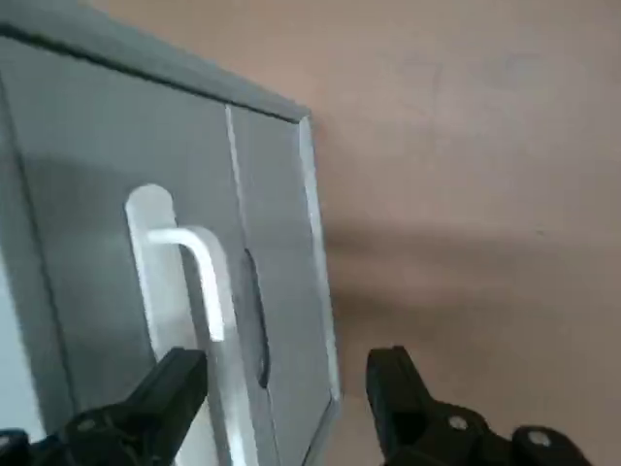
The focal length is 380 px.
The camera depth at the pale bar handle seen at (x=212, y=288) is 0.170 m.
The 3D distance between the pale bar handle seen at (x=212, y=288) and the surface at (x=112, y=276) comes to 0.041 m.
Between the surface at (x=353, y=261) and the surface at (x=112, y=276), the nearer to the camera turns out to be the surface at (x=112, y=276).
For the surface at (x=8, y=337) versus the surface at (x=260, y=83), the deeper object is the surface at (x=260, y=83).
From the viewpoint of this photo, the surface at (x=57, y=53) is 0.139 m away.
Checking the surface at (x=279, y=175) against the surface at (x=328, y=94), the one with less depth is the surface at (x=279, y=175).
